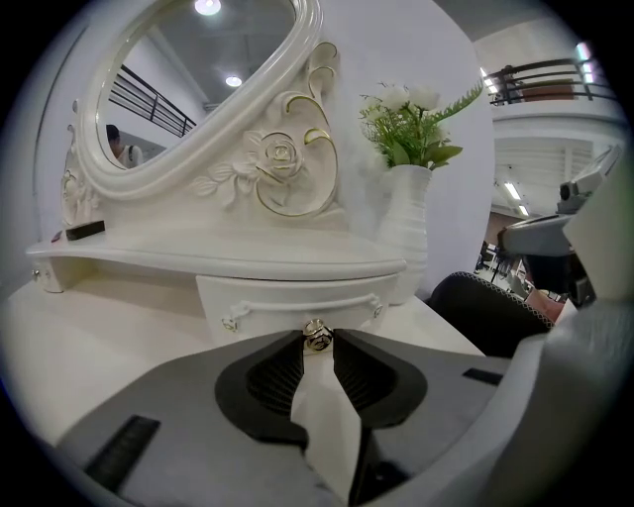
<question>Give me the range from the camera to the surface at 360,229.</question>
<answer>Approximately 281 mm.</answer>
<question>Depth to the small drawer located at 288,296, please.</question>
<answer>Approximately 105 mm.</answer>
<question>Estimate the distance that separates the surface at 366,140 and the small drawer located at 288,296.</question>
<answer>Approximately 286 mm.</answer>
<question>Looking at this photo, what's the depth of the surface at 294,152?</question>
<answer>Approximately 172 mm.</answer>
